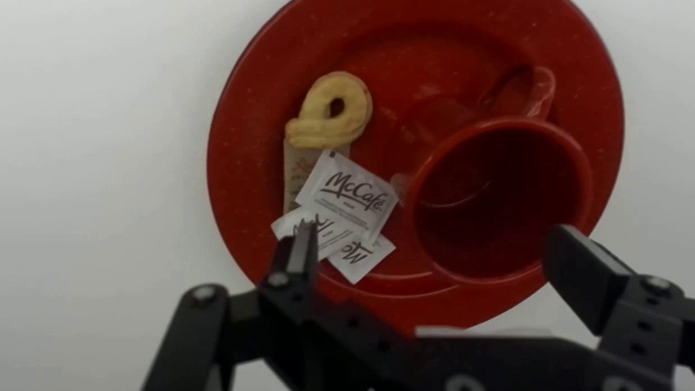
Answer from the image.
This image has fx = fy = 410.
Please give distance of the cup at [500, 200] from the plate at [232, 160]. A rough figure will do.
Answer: 169 mm.
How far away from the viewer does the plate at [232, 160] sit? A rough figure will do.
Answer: 256 mm.
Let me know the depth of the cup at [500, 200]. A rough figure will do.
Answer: 261 mm.
